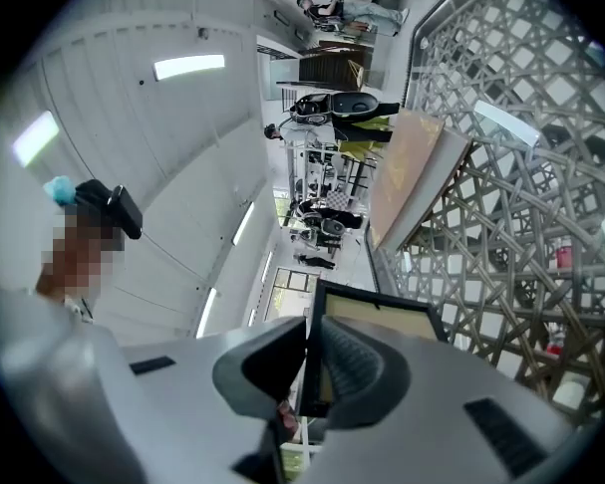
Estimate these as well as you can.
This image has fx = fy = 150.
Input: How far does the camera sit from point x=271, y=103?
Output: 292 cm.
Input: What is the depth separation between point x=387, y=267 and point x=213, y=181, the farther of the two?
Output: 215 cm.
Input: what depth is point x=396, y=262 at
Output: 27 cm.
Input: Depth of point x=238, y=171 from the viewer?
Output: 313 cm.
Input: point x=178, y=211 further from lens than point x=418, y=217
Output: Yes.
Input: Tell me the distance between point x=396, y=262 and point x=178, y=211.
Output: 260 cm.
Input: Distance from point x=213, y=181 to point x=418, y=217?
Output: 307 cm.
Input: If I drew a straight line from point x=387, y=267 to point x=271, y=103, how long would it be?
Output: 446 cm.
